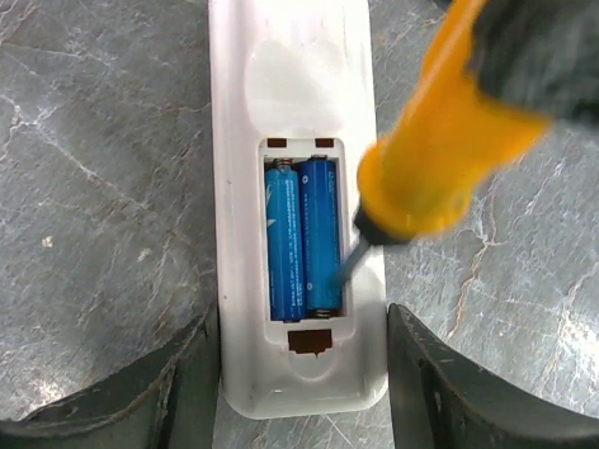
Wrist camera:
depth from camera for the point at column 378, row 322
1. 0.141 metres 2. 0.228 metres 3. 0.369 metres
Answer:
1
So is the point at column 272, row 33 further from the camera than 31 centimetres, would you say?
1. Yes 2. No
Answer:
2
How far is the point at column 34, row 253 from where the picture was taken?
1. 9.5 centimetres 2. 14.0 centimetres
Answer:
2
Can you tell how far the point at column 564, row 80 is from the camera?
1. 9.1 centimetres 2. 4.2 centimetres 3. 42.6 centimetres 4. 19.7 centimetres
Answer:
2
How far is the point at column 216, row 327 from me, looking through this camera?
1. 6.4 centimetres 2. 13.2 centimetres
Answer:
2
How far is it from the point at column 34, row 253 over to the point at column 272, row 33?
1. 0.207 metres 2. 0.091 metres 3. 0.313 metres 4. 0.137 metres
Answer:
2
